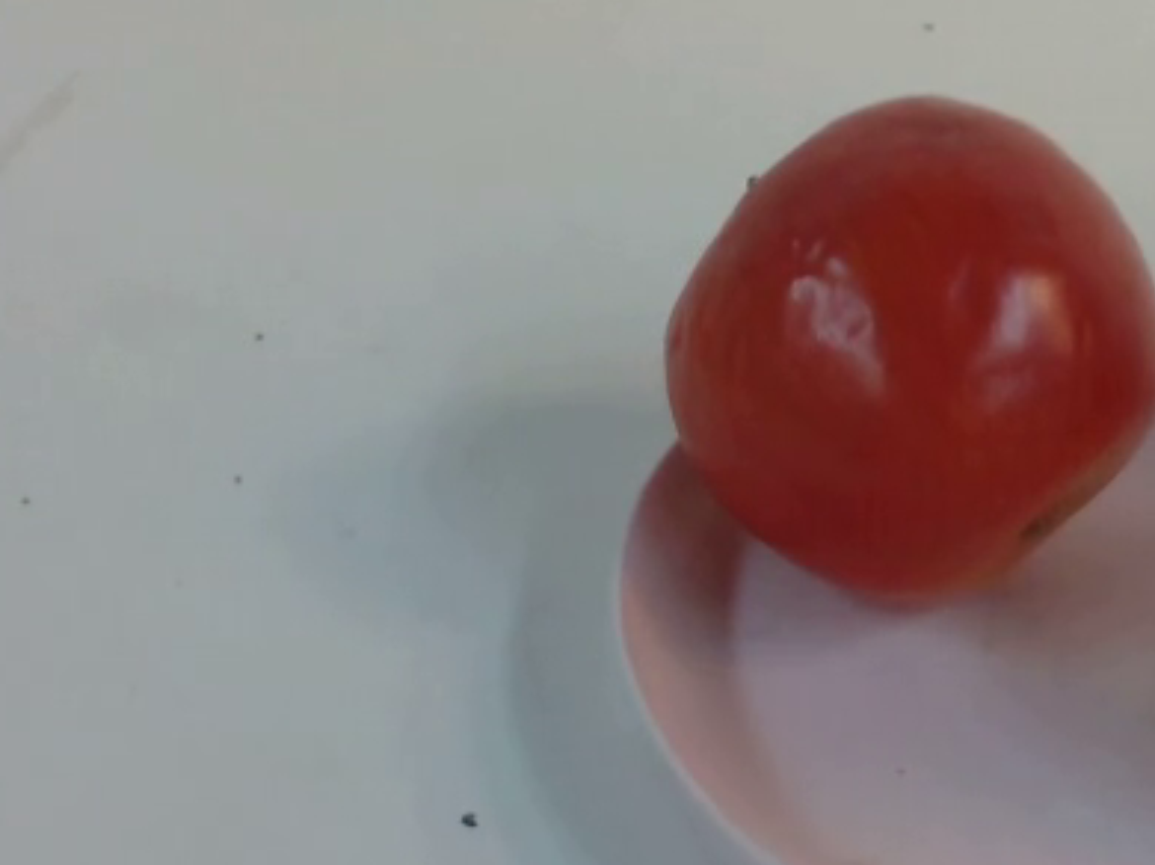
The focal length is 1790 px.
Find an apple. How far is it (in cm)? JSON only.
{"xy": [916, 342], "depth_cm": 27.3}
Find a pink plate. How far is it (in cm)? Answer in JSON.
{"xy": [949, 819], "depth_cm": 28.7}
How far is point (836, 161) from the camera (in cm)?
28.5
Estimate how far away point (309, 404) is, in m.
0.380
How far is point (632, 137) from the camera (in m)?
0.471
